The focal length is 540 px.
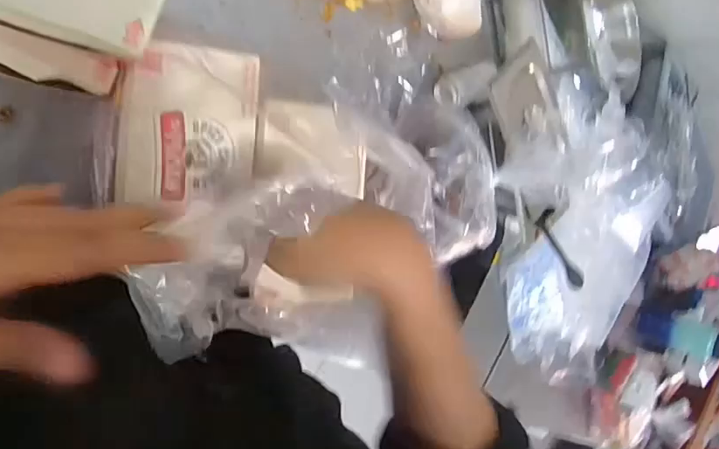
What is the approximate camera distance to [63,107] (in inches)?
15.07

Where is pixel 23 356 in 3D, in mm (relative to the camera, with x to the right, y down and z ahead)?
(-106, 46, 146)

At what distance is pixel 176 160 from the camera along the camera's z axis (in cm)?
38.4

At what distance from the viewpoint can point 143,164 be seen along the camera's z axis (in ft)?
1.204

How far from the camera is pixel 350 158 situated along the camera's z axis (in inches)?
18.29

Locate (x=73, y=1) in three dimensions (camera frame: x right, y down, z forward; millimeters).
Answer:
(-162, -133, 265)

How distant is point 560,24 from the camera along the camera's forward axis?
29.84 inches

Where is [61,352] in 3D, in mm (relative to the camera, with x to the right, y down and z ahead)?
(-94, 44, 153)

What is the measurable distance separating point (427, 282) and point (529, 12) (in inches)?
19.56

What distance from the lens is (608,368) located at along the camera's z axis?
106.4 cm

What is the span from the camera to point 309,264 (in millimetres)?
291

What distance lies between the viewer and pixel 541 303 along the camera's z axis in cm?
79.7

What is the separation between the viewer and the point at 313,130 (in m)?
0.450
